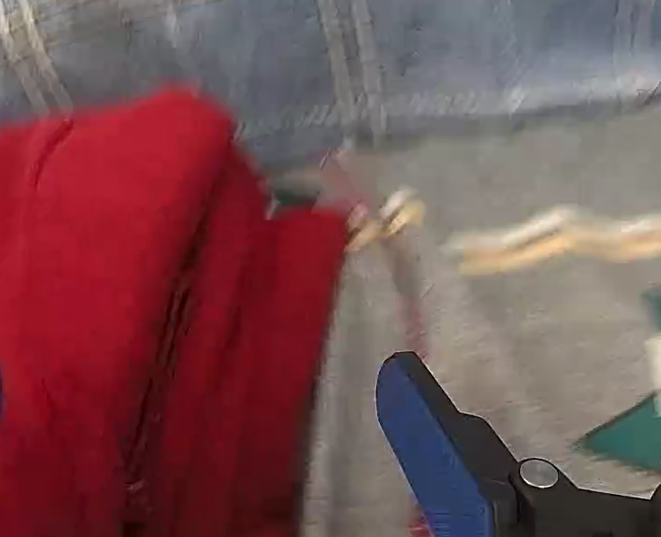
Point 249,73 from point 165,78, distance? Give it in centimeters. No need to be exact. -> 4
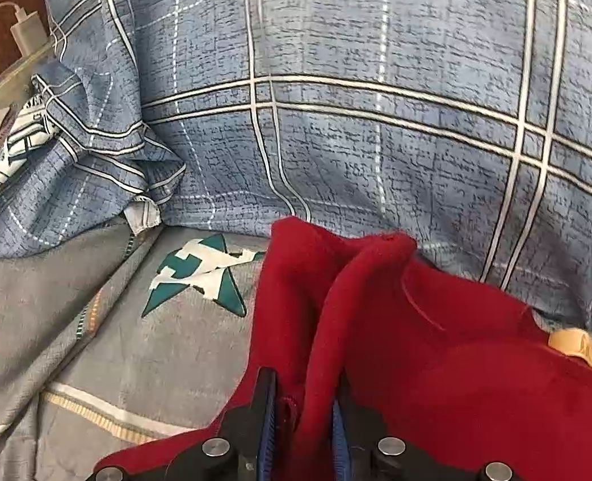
Point 45,279 from point 420,254, distance? Give it in centimeters. No need to be exact. -> 28
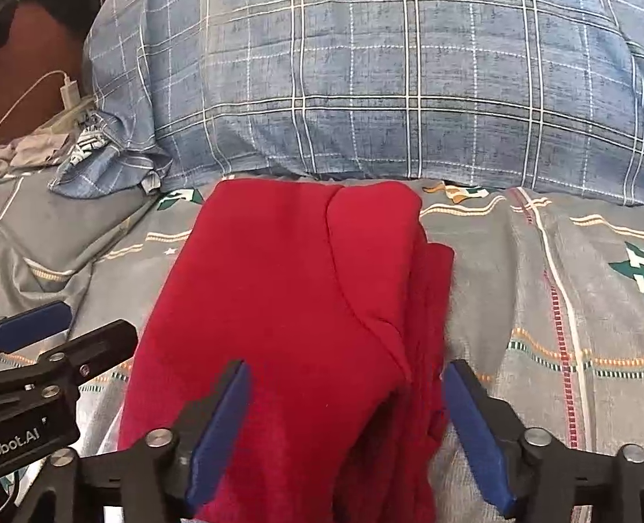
Point 178,10 from point 265,508, distance? Give it in centimeters. No need to be exact. -> 63
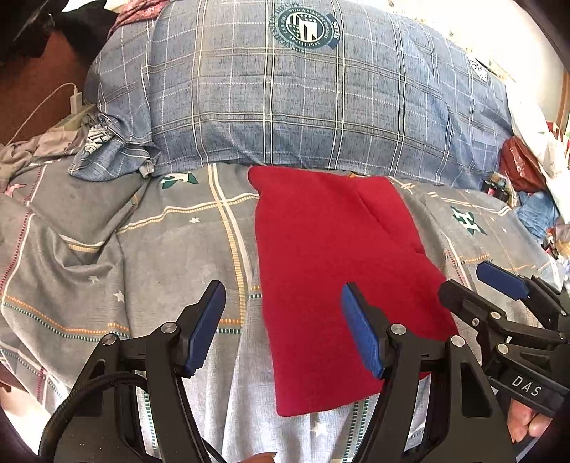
Point 148,233 from point 311,199, distance? Give it in centimeters. No need to be exact. -> 24
